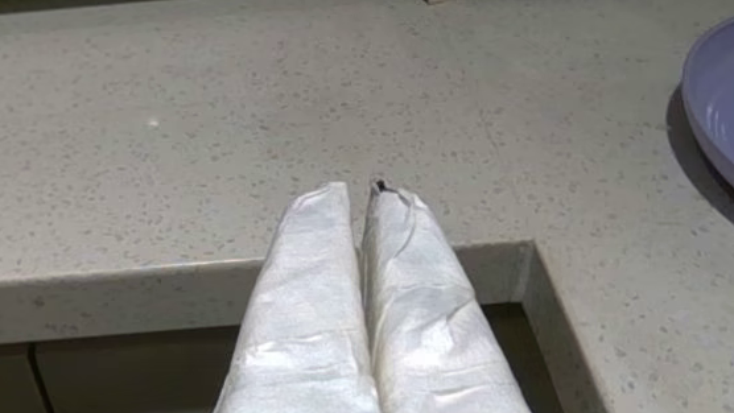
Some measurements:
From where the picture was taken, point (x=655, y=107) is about 420 millimetres away.
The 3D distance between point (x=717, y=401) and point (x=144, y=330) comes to 216 millimetres.
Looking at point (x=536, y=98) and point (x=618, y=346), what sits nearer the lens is point (x=618, y=346).
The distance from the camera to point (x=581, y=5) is 491 millimetres.
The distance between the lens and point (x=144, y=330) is 343 millimetres.
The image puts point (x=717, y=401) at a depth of 298 millimetres.
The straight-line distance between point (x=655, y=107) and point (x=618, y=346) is 151 millimetres.
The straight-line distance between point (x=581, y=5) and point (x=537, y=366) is 234 millimetres.
